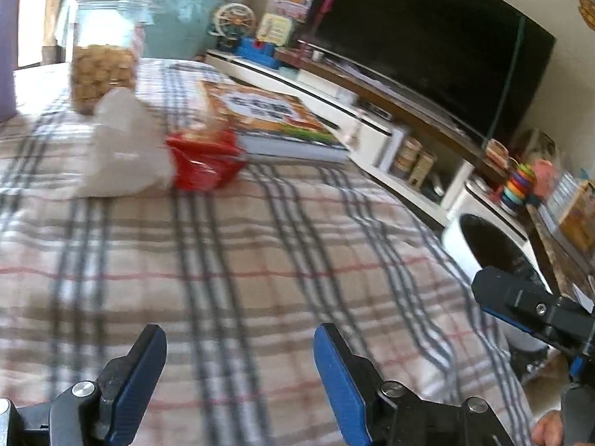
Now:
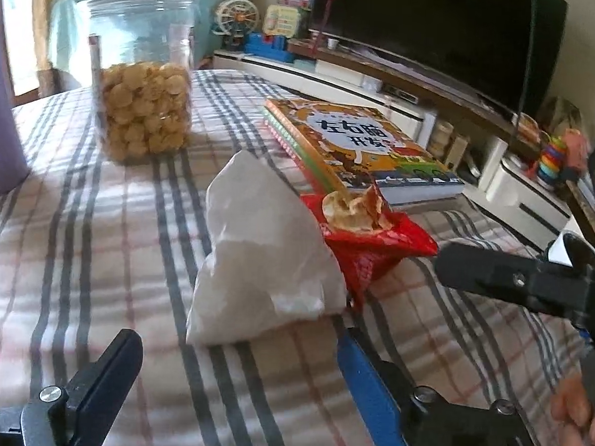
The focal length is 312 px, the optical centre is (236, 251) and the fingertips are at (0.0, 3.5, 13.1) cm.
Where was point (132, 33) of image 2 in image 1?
[104, 24]
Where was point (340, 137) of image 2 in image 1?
[243, 108]
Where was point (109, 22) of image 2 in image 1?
[87, 15]
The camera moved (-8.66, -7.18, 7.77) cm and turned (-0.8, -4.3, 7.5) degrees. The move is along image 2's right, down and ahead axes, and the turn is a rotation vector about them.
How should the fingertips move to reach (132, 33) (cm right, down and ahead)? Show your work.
Match in image 1: (104, 24)
Lens distortion: too large to triangulate
Estimated depth ≈ 18.7 cm
Right of the camera ≈ -8.0 cm
Down from the camera ≈ -16.8 cm
Offset = (right, down, depth) − fingertips = (-8.0, -16.8, 18.7) − (0.0, 3.5, 13.1) = (-8.0, -20.3, 5.6) cm
Is that point where the fingertips would close? no
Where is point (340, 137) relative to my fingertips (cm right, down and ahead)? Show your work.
Match in image 1: (243, 108)
Lens distortion: too large to triangulate
Estimated depth ≈ 26.6 cm
Right of the camera ≈ 9.8 cm
Down from the camera ≈ -10.7 cm
Offset = (right, down, depth) − fingertips = (9.8, -10.7, 26.6) − (0.0, 3.5, 13.1) = (9.8, -14.2, 13.5) cm
Is that point where the fingertips would close? no
